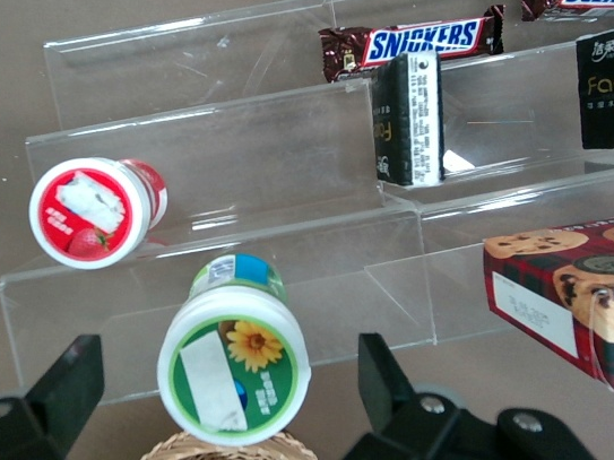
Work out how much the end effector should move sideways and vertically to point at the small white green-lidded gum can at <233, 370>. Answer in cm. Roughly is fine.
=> 0 cm right; 1 cm down
